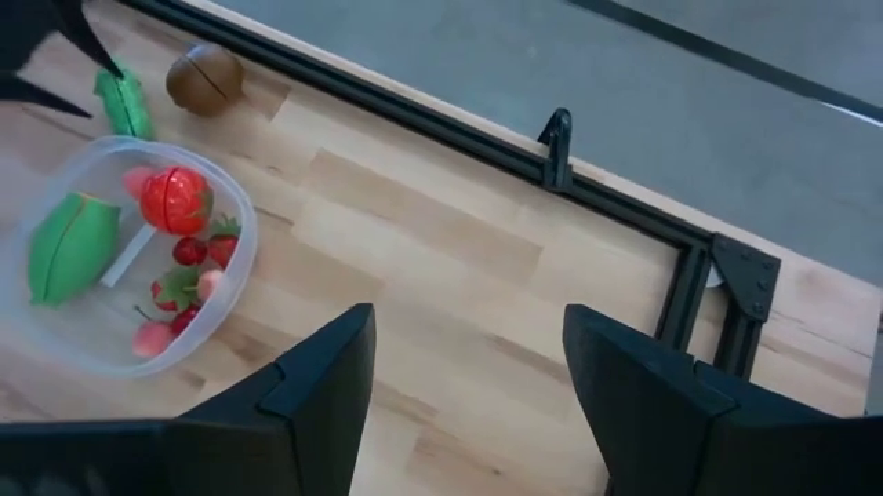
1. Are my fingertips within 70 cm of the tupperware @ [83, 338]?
Yes
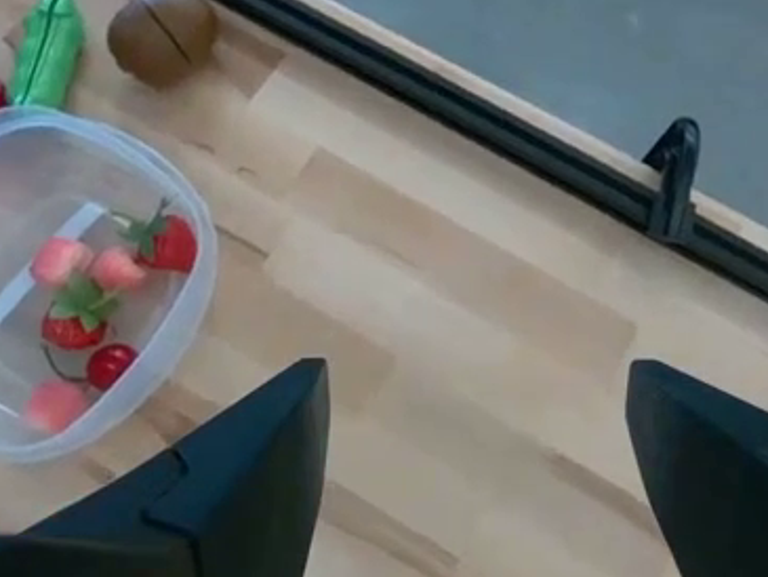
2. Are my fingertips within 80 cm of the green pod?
Yes
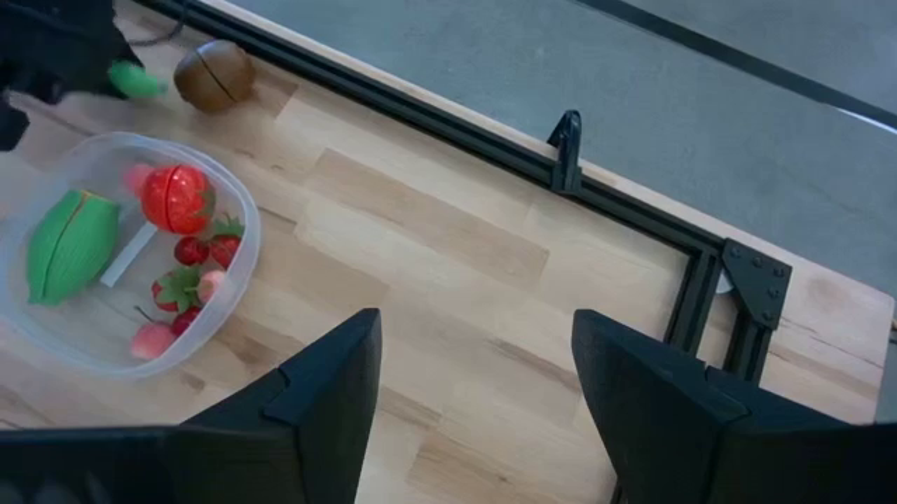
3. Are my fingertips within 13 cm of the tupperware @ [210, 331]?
No
